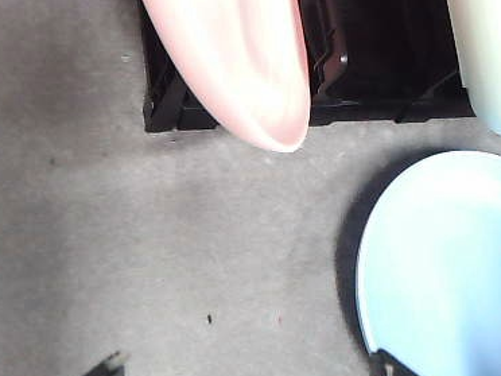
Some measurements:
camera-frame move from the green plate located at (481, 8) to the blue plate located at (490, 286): 0.05 m to the right, 0.14 m down and 0.13 m forward
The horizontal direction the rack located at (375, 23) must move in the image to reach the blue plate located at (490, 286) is right.
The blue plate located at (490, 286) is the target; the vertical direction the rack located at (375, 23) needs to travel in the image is down.
